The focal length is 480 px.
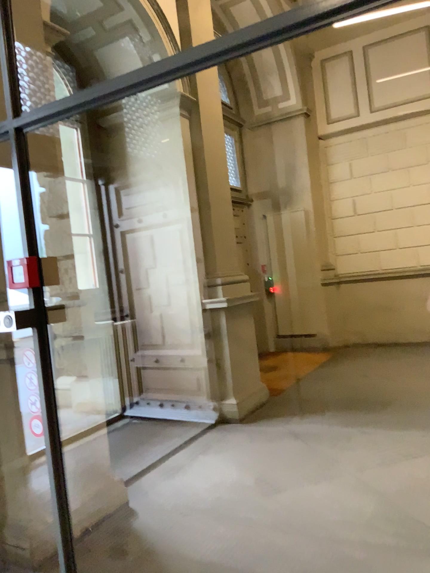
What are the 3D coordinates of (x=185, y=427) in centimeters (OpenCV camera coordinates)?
(-31, 146, 488)

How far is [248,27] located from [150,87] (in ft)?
1.38

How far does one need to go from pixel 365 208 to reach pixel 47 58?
2916mm

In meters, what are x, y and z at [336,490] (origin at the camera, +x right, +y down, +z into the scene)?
(0.83, 1.42, 3.30)

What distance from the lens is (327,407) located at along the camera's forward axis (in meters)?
4.98

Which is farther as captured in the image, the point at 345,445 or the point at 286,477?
the point at 345,445

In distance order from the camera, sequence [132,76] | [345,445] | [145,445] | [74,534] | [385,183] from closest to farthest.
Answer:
[385,183], [132,76], [74,534], [345,445], [145,445]

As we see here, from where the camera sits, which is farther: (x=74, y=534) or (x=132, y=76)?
(x=74, y=534)

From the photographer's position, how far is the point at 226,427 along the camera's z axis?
15.8 ft

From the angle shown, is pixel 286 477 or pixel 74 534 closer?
pixel 74 534

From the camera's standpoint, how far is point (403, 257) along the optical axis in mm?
1435

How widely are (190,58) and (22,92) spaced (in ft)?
3.21

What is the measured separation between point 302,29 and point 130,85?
2.22ft

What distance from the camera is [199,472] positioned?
3.85 m

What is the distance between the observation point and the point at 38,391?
217cm

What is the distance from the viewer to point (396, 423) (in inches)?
175

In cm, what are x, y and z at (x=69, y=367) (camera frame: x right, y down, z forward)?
(-96, 54, 314)

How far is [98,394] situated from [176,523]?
3.31 ft

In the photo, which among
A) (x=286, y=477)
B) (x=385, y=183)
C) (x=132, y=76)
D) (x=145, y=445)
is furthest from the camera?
(x=145, y=445)

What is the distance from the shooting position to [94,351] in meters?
3.33

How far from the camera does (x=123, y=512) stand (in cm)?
330

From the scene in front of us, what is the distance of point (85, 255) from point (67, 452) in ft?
4.42

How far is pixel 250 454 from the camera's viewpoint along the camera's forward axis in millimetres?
4113
